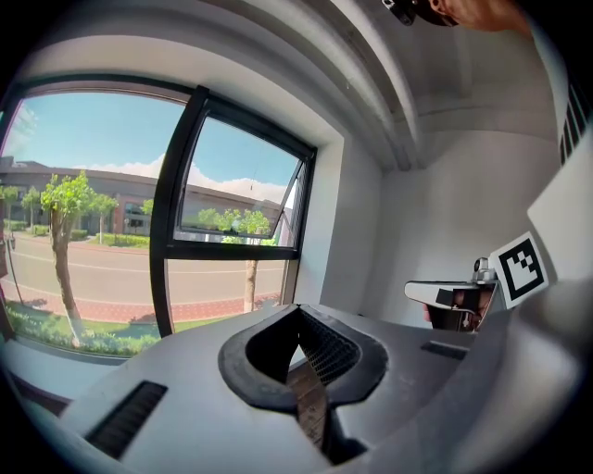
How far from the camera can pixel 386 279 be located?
1.425 metres

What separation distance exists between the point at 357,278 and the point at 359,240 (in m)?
0.398

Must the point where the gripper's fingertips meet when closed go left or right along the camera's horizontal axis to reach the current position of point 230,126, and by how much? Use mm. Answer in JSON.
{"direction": "left", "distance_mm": 418}

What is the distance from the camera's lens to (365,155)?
1.151 meters

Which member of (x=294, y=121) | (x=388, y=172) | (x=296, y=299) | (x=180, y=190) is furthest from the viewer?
(x=388, y=172)

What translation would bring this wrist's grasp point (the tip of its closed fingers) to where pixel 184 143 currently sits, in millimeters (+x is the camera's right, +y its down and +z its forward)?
(-551, -512, 382)

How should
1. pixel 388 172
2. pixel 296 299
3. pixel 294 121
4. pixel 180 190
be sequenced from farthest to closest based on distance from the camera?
pixel 388 172 → pixel 296 299 → pixel 294 121 → pixel 180 190

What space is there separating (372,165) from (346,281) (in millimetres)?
1212

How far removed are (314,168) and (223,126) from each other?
2.336 ft

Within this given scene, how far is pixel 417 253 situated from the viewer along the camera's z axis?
1.223 meters

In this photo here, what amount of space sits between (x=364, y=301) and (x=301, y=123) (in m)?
1.938

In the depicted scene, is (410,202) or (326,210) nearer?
(326,210)

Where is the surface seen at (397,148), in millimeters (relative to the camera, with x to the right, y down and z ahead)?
(981, -875, 1066)

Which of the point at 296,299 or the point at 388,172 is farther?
the point at 388,172

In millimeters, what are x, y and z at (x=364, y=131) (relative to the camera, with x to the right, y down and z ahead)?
(580, -910, 968)

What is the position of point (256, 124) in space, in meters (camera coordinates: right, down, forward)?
(-0.254, -0.702, 0.712)

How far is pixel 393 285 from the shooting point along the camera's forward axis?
4.473 feet

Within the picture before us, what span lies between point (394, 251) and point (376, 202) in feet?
1.953

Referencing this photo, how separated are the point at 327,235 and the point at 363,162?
831 mm

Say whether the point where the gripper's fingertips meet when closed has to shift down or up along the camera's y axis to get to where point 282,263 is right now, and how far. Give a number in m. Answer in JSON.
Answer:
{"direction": "down", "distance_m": 0.162}

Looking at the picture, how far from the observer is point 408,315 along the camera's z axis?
1.189 m

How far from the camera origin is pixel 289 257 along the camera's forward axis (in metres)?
1.048

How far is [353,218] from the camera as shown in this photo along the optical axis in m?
1.073

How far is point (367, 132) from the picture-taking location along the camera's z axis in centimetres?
97.0

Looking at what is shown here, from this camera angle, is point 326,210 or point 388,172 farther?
point 388,172

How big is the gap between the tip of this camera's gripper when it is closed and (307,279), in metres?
0.936

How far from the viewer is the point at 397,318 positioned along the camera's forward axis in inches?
49.69
